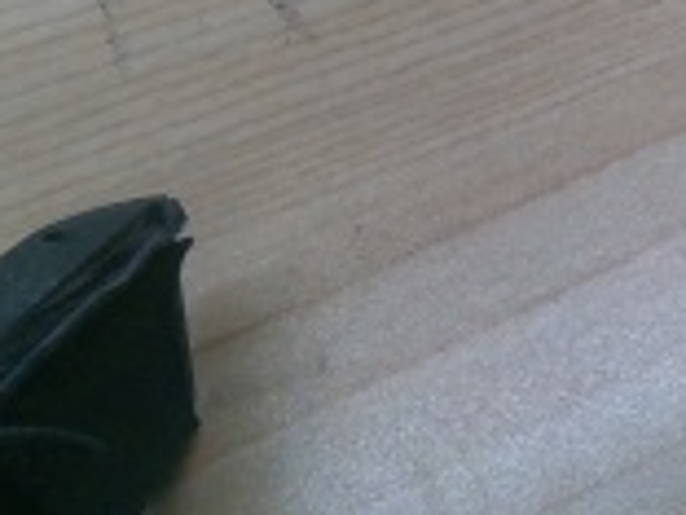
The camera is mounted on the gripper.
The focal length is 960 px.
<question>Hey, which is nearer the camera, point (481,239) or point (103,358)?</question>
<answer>point (103,358)</answer>
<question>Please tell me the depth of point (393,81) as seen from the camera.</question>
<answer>114 mm</answer>
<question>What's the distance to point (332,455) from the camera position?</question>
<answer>99 mm</answer>
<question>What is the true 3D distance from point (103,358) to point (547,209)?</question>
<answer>50 mm</answer>
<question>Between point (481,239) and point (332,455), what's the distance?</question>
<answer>27 mm</answer>
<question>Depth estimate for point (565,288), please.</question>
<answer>101 mm</answer>
